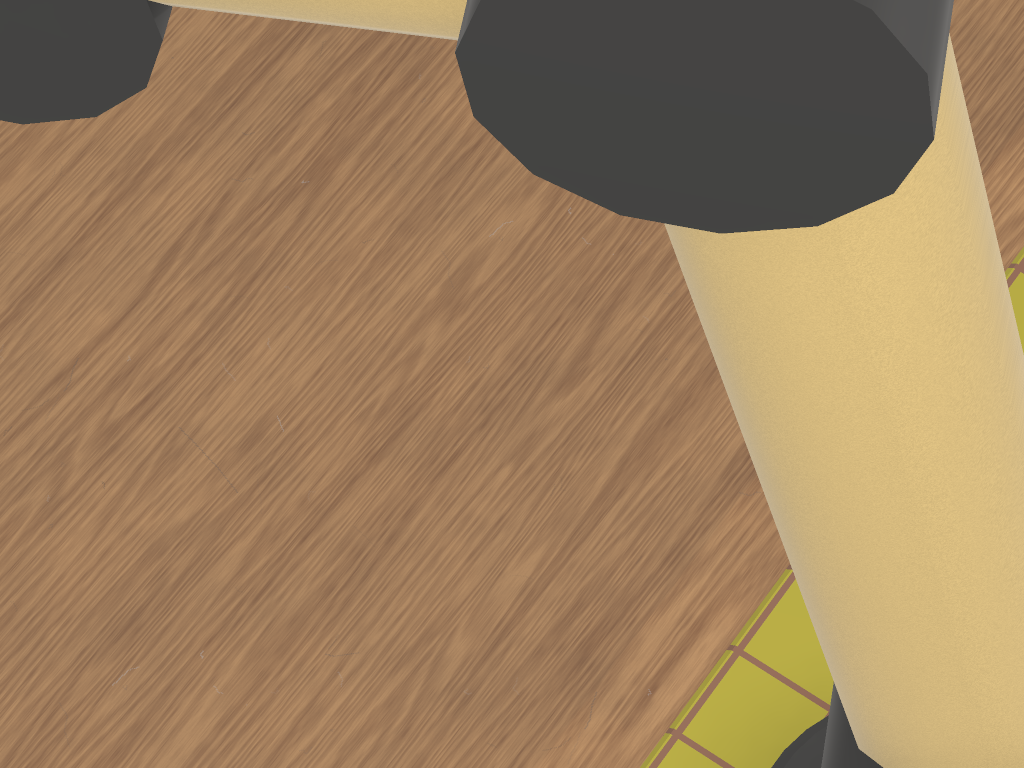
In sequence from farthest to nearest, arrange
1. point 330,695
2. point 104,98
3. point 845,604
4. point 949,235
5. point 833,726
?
point 330,695, point 833,726, point 845,604, point 104,98, point 949,235

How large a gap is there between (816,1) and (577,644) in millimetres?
1330

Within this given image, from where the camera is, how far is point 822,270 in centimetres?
74.9

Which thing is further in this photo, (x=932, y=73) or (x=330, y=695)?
(x=330, y=695)

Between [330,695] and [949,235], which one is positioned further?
[330,695]

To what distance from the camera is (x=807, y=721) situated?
1.168m

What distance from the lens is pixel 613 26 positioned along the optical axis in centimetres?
65.8

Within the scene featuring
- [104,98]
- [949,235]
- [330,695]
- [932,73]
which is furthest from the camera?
[330,695]

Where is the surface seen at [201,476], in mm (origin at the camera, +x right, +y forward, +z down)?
(-185, 1994, 55)

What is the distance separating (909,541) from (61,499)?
1.192 m

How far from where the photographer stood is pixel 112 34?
80.8cm

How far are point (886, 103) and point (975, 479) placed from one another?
0.639ft

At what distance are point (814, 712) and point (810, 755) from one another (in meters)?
0.048

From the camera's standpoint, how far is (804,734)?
1130 millimetres

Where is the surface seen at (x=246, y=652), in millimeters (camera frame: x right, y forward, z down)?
(-154, 1938, 155)

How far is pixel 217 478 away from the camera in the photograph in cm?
199.4

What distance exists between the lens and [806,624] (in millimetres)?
1187

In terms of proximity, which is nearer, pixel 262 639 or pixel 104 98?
pixel 104 98

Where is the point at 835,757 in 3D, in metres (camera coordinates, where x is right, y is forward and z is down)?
(0.097, 1.004, 0.112)

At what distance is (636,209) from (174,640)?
1.262 meters

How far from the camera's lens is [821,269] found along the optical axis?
2.458ft

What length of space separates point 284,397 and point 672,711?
0.307 m

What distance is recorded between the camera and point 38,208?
208.4cm
